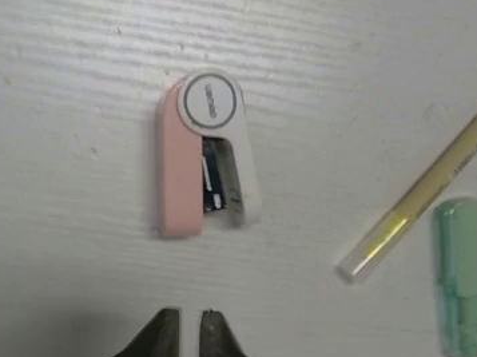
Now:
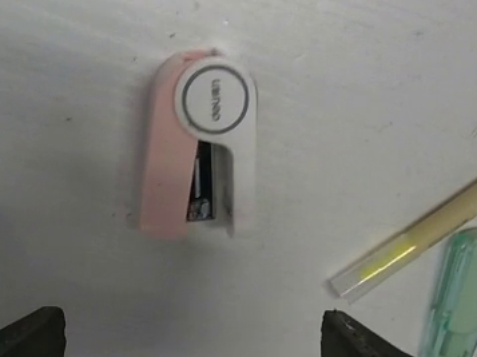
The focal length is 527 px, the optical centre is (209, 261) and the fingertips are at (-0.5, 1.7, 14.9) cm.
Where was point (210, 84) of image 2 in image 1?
[204, 89]
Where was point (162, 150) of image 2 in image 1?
[175, 152]
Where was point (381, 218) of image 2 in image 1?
[369, 202]
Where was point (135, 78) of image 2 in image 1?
[144, 112]
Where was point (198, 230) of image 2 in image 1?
[215, 225]
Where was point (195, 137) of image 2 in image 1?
[199, 133]
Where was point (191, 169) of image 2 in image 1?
[200, 164]
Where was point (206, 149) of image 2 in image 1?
[209, 149]
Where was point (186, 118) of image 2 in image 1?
[189, 119]
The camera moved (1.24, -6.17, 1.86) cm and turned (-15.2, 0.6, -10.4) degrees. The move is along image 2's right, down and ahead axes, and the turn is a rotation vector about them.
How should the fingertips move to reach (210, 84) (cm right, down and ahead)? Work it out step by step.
Same point in image 1: (204, 89)
Lens distortion: small
Without the rotation = (204, 89) rotated by (15.2, -0.6, 10.4) degrees = (247, -82)
Parallax in y = -82 − 84 = -166 px
Pixels from centre = -82 − 261 = -343 px
Depth = (focal length × move down − pixels from centre × move ahead) ÷ parallax = (527 × (-6.17) − (-343) × 1.86) ÷ (-166) = (-3251.59 − (-637.98)) ÷ (-166) = -2613.61 ÷ (-166) = 15.7 cm
Right of the camera = (x − centre x) × depth ÷ focal length = (210 − 209) × 15.7 ÷ 527 = 0.0 cm
Down from the camera = (y − centre y) × depth ÷ focal length = (84 − 261) × 15.7 ÷ 527 = -5.3 cm
From the fingertips = (right, down, depth) − fingertips = (0.0, -5.3, 15.7) − (-0.5, 1.7, 14.9) = (0.5, -7.0, 0.8) cm
Between the fingers? no
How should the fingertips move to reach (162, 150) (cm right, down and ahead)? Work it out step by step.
Same point in image 1: (175, 152)
Lens distortion: small
Without the rotation = (175, 152) rotated by (15.2, -0.6, 10.4) degrees = (202, -11)
Parallax in y = -11 − 150 = -161 px
Pixels from centre = -11 − 261 = -272 px
Depth = (focal length × move down − pixels from centre × move ahead) ÷ parallax = (527 × (-6.17) − (-272) × 1.86) ÷ (-161) = (-3251.59 − (-505.92)) ÷ (-161) = -2745.67 ÷ (-161) = 17.1 cm
Right of the camera = (x − centre x) × depth ÷ focal length = (162 − 209) × 17.1 ÷ 527 = -1.5 cm
Down from the camera = (y − centre y) × depth ÷ focal length = (150 − 261) × 17.1 ÷ 527 = -3.6 cm
From the fingertips = (right, down, depth) − fingertips = (-1.5, -3.6, 17.1) − (-0.5, 1.7, 14.9) = (-1.0, -5.3, 2.2) cm
Between the fingers? no
